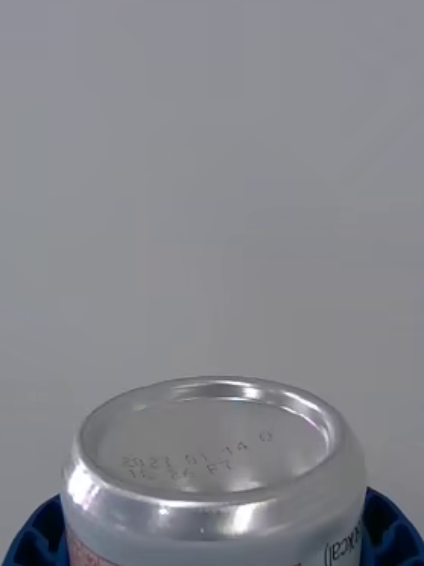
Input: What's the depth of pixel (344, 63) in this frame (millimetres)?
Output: 217
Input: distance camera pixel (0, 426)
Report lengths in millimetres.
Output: 405
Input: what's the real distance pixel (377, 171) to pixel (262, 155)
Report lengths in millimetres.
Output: 48
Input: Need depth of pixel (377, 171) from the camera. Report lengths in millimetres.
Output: 222
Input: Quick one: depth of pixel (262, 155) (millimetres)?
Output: 244
